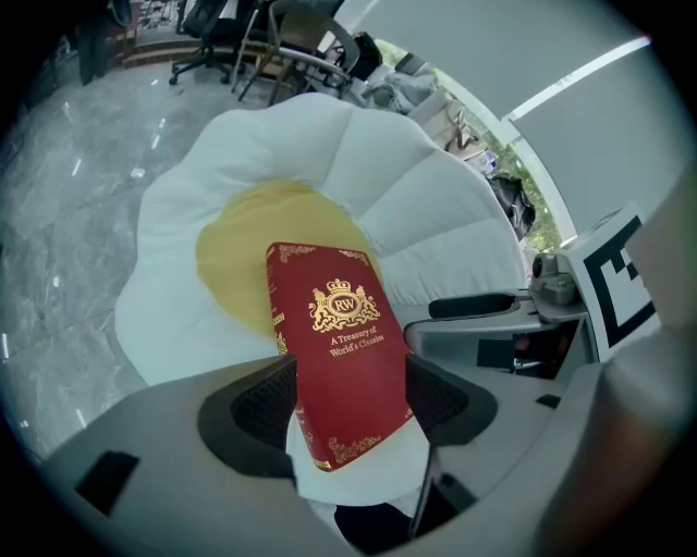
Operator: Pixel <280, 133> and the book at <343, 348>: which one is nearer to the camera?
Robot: the book at <343, 348>
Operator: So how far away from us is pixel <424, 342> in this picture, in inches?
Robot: roughly 4.0 inches
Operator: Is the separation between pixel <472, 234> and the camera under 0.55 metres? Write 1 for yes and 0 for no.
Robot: 1
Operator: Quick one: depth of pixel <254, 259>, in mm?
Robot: roughly 241 millimetres
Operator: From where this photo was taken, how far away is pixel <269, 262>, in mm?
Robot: roughly 199 millimetres
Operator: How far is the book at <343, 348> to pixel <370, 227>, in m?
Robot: roughly 0.309 metres
